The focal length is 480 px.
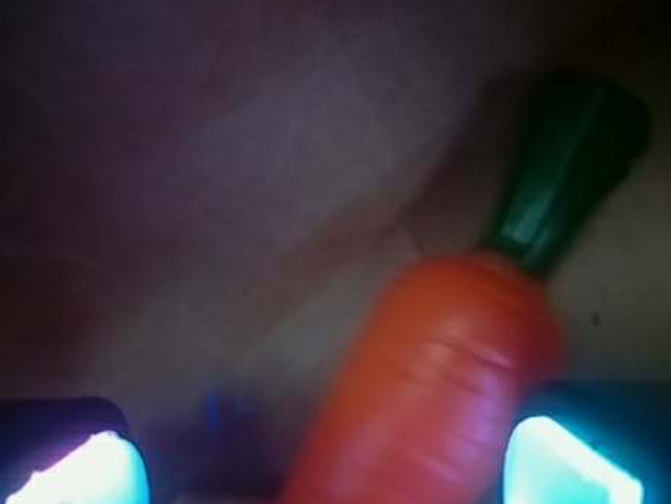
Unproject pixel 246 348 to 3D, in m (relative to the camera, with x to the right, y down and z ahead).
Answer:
(-0.018, 0.020, 0.096)

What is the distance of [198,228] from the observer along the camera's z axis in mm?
86

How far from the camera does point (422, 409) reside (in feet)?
0.23

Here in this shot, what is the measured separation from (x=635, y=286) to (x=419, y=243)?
0.04 meters

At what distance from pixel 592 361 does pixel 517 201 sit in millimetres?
32

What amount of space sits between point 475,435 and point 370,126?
2.13 inches

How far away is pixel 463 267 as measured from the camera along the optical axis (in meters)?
0.08

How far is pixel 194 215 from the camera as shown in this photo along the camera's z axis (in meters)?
0.09

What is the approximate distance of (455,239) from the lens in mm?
92

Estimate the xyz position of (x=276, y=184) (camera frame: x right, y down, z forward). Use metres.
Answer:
(-0.011, -0.012, 0.087)

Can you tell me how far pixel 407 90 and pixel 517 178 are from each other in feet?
0.08

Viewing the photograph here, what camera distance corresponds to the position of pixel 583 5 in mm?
82

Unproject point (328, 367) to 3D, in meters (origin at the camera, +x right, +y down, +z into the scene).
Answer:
(-0.001, 0.023, 0.095)

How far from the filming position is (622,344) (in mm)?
85

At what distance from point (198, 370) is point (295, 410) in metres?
0.02

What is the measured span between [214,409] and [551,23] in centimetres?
9.7

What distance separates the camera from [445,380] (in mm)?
71

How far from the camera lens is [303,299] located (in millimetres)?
95
